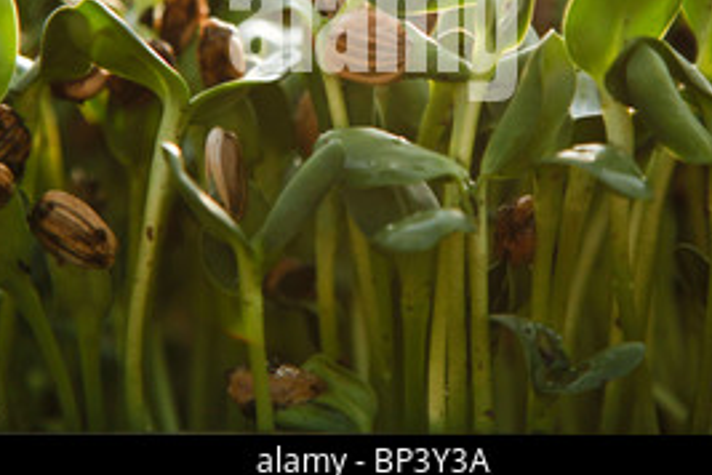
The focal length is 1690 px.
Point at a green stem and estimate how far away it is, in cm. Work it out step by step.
Position in the image: (476, 284)
Opposite edges: (462, 84), (476, 430)
Size in the image = √((476 - 462)² + (430 - 84)²) = 346 px
Actual size ≈ 3.8 cm
Depth = focal length · actual size / size in the image = 1690 · 3.8 / 346 = 18.6 cm
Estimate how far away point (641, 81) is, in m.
0.17
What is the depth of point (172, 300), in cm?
23.7
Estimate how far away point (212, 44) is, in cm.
18.6
